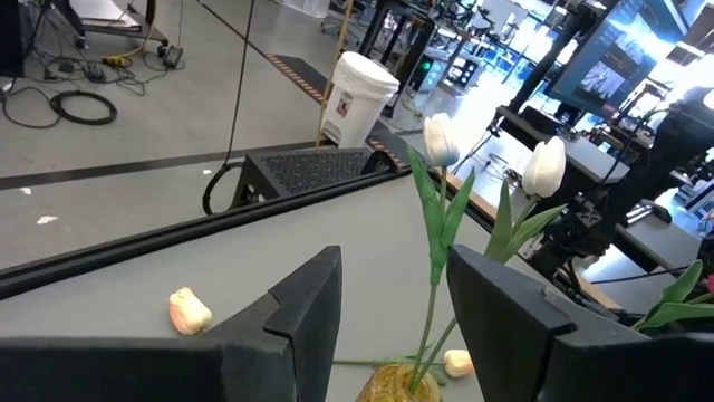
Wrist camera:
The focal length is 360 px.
Camera view: the thin stem @ (420, 377) left or right of the gripper? Return JSON. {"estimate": "right"}
Work out how far the gripper fingertips are from the white tulip @ (543, 173). Answer in centimetres. Return JSON. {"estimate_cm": 22.2}
to reach the smooth leaf @ (502, 233) do the jaws go right? Return JSON. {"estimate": true}
